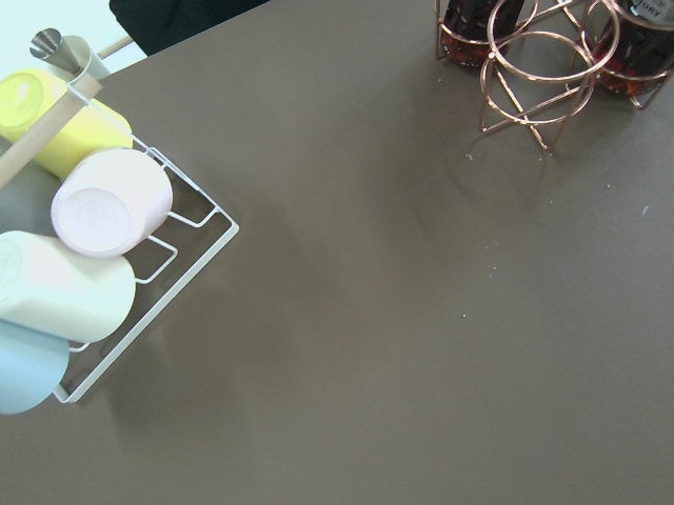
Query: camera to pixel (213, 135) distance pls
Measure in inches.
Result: 19.7 inches.
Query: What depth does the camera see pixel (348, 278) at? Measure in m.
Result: 0.437 meters.
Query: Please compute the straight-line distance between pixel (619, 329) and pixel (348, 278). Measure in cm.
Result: 22.2 centimeters.
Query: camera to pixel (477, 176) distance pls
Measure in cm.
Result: 44.0 centimeters.
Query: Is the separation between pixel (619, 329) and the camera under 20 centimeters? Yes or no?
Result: No.
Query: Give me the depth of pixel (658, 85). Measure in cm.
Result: 41.0 centimeters.
